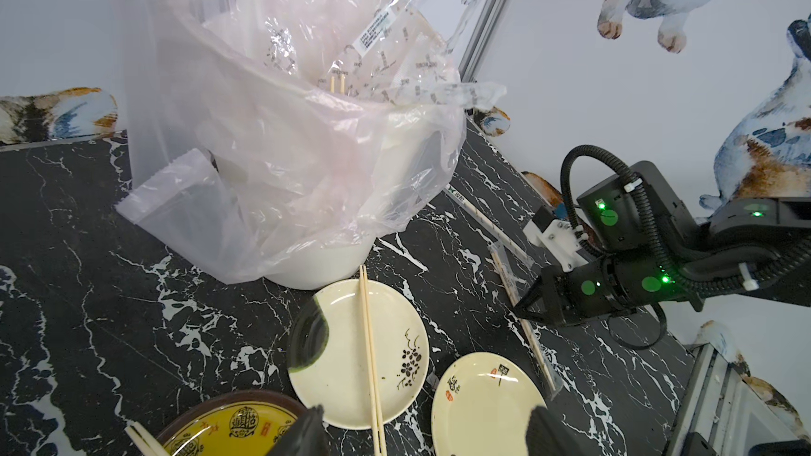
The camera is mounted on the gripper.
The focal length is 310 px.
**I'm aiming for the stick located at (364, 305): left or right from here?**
Left.

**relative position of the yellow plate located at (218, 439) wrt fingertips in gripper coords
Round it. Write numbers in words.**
Left: eighteen centimetres, down: sixteen centimetres, forward: ten centimetres.

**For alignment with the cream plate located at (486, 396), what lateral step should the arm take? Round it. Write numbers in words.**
Right: seven centimetres.

